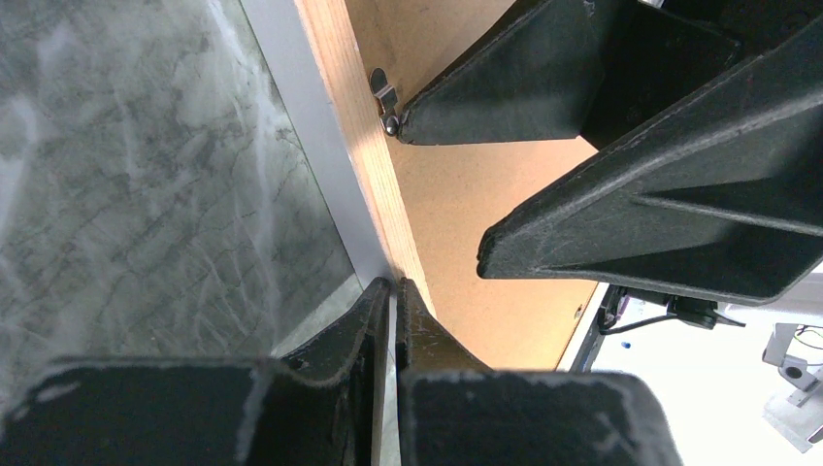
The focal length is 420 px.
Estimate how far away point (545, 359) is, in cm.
37.1
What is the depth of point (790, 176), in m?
0.10
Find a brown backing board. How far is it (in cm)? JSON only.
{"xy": [510, 317], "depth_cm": 27.6}
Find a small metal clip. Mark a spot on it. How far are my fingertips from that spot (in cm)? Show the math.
Where the fingertips would meet: pixel (393, 285), depth ≈ 14.9 cm
Small metal clip: pixel (384, 91), depth ≈ 13.3 cm
Ahead = object depth − fingertip depth = 13.3 − 14.9 = -1.6 cm
Right of the fingertips ≈ -0.2 cm
Down from the fingertips ≈ -6.3 cm
Distance = √(ahead² + right² + down²) = √((-1.6)² + (-0.2)² + (-6.3)²) = 6.5 cm
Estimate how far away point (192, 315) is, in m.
0.11
